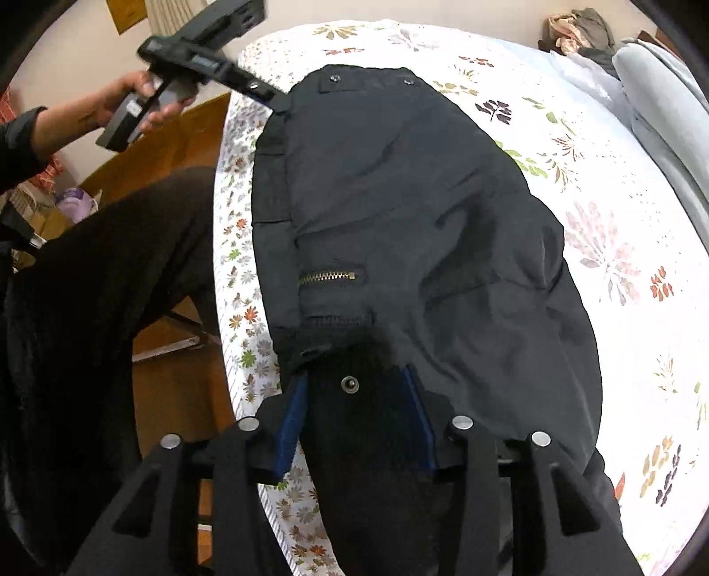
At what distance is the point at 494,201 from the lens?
6.63 inches

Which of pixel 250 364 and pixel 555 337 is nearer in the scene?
pixel 555 337

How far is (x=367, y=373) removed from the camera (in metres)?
0.138

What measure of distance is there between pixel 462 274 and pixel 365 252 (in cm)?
6.3

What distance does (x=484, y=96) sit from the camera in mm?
301

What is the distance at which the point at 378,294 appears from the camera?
16.0 centimetres

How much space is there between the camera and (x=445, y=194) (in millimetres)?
177

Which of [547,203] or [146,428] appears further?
[146,428]

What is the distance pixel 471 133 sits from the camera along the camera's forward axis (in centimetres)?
18.6

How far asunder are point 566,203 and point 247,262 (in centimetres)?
34.6

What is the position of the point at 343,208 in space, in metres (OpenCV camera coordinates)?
(-0.007, -0.062, 0.174)

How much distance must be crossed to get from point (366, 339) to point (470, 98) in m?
0.393

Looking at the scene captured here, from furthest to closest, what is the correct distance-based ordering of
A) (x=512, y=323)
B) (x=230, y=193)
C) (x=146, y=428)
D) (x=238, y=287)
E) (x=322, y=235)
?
1. (x=146, y=428)
2. (x=230, y=193)
3. (x=238, y=287)
4. (x=322, y=235)
5. (x=512, y=323)

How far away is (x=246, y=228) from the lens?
0.741 ft

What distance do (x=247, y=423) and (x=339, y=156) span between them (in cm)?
18.1

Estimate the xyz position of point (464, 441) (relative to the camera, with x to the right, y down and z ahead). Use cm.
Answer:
(3.3, 4.2, 6.8)

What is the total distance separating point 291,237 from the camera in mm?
188

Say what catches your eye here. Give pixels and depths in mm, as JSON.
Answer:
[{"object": "pants", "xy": [421, 231], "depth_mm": 171}]
